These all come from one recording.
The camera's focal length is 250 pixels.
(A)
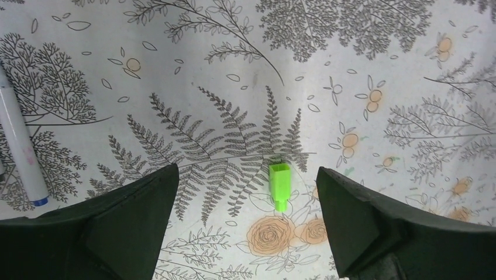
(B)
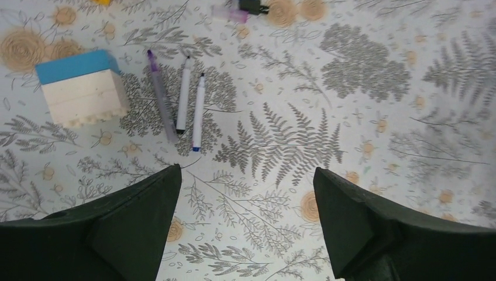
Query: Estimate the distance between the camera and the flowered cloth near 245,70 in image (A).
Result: It's 15.7 cm away.
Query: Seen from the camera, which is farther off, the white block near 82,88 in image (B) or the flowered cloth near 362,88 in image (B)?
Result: The flowered cloth lies farther out.
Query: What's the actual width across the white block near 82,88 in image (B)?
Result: Somewhere near 1.9 cm.
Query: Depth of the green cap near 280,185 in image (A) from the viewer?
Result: It's roughly 17.6 cm from the lens.
